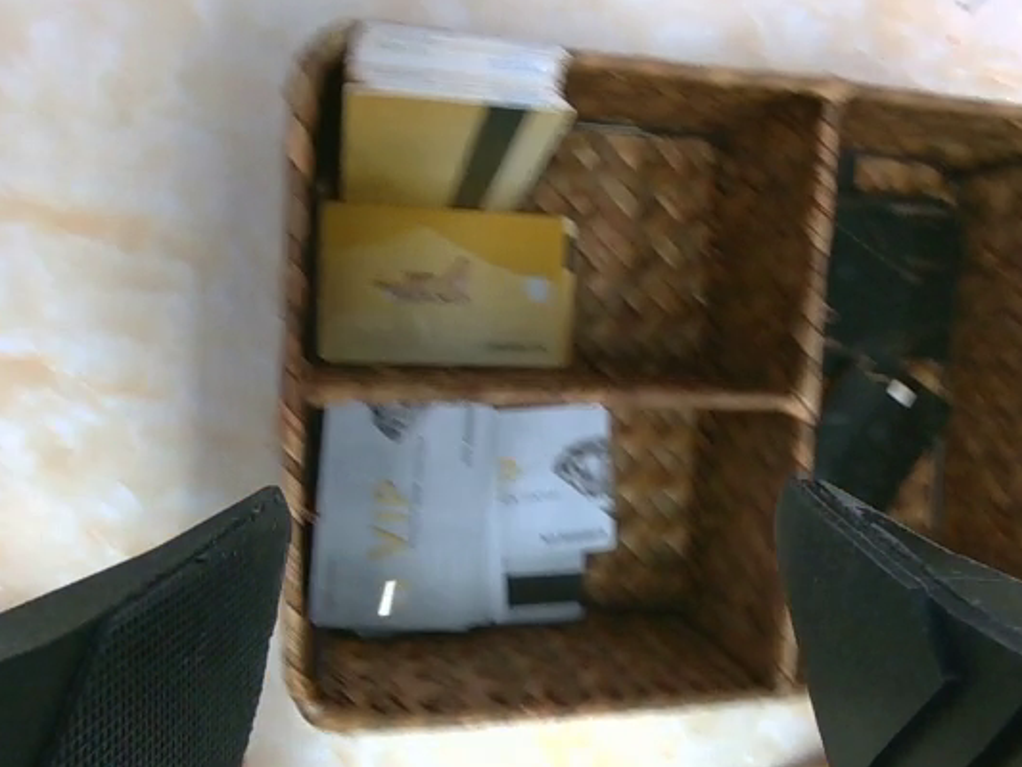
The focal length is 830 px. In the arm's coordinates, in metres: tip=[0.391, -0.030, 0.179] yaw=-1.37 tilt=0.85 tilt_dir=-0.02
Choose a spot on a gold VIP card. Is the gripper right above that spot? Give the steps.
Gold VIP card: at (443, 280)
Going straight down, the gripper lands at: (443, 433)
Offset right in the image ≈ 0.001 m
Offset up in the image ≈ 0.053 m
Image right, in the arm's axes = (cos(yaw), sin(yaw)) = (cos(-1.37), sin(-1.37)) = (0.199, -0.980)
Image up, in the arm's axes = (-sin(yaw), cos(yaw)) = (0.980, 0.199)
Move = offset right × image right + offset up × image up = 0.001 × (0.199, -0.980) + 0.053 × (0.980, 0.199) = (0.052, 0.010) m
New position = tip + move = (0.391, -0.030) + (0.052, 0.010) = (0.443, -0.020) m
Distance to move = √(0.052² + 0.010²) = 0.053 m
Lined up (within 0.02 m)? 0.053 ≥ 0.02, so no
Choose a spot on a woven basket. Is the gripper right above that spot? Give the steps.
Woven basket: at (691, 173)
Going straight down, the gripper lands at: (443, 433)
Offset right in the image ≈ 0.094 m
Offset up in the image ≈ 0.096 m
Image right, in the arm's axes = (cos(yaw), sin(yaw)) = (cos(-1.37), sin(-1.37)) = (0.199, -0.980)
Image up, in the arm's axes = (-sin(yaw), cos(yaw)) = (0.980, 0.199)
Move = offset right × image right + offset up × image up = 0.094 × (0.199, -0.980) + 0.096 × (0.980, 0.199) = (0.113, -0.073) m
New position = tip + move = (0.391, -0.030) + (0.113, -0.073) = (0.504, -0.103) m
Distance to move = √(0.113² + (-0.073)²) = 0.135 m
Lined up (within 0.02 m)? 0.135 ≥ 0.02, so no
